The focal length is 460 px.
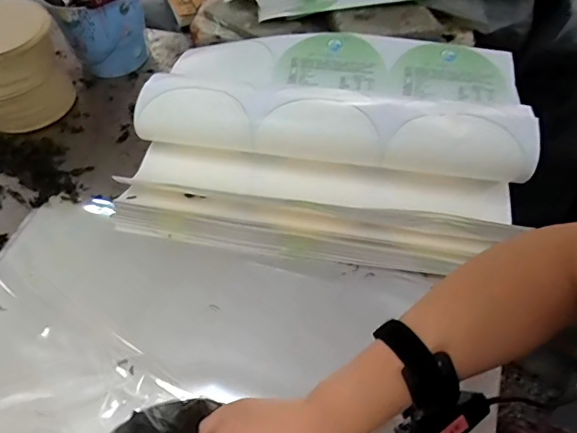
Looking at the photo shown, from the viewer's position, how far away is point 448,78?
0.645 m

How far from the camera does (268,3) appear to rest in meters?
0.712

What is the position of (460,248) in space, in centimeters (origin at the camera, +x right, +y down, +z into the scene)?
(19.4, 3.6, 52.9)

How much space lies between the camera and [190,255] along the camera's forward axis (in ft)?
1.854

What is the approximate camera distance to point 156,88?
628 mm

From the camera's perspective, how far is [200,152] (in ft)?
2.036

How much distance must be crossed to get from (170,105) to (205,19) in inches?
9.33

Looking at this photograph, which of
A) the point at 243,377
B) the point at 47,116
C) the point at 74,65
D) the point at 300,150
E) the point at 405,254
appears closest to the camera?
the point at 243,377

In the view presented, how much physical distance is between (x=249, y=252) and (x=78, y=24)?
444mm

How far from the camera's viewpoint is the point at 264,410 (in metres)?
0.351

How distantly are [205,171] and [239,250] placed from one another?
0.141 metres

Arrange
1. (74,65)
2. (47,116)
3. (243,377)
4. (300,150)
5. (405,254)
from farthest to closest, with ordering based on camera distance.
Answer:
(74,65) → (47,116) → (300,150) → (405,254) → (243,377)

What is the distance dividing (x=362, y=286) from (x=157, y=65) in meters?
0.541

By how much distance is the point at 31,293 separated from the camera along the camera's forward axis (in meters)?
0.534

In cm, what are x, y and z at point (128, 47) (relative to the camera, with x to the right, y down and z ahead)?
(-25.7, -27.1, 72.8)

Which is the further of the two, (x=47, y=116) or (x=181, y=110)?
(x=47, y=116)

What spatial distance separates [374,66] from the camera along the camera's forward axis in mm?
647

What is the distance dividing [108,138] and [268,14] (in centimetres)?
31.3

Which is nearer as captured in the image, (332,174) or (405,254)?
(405,254)

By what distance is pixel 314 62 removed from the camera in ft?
2.169

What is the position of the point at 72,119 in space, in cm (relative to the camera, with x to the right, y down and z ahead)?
(-34.3, -15.3, 71.6)

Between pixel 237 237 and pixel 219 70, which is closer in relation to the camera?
pixel 237 237

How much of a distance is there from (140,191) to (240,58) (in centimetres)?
23.5
